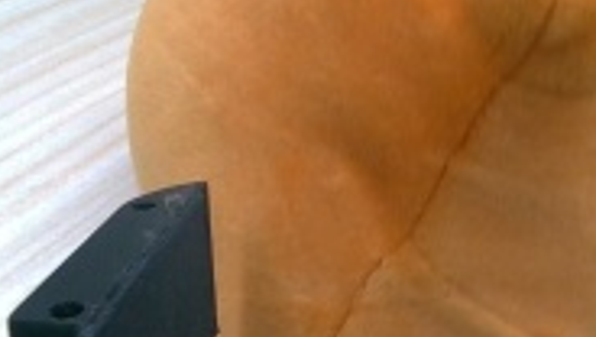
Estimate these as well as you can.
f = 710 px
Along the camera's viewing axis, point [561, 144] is 9.3 centimeters out.
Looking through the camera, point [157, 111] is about 9.9 centimeters away.
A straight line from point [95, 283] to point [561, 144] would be 6.2 centimeters long.
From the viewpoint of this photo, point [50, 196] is 18.7 centimeters away.
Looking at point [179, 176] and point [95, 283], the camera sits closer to point [95, 283].
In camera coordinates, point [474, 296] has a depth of 10.4 centimeters.
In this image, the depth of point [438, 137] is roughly 9.7 centimeters.
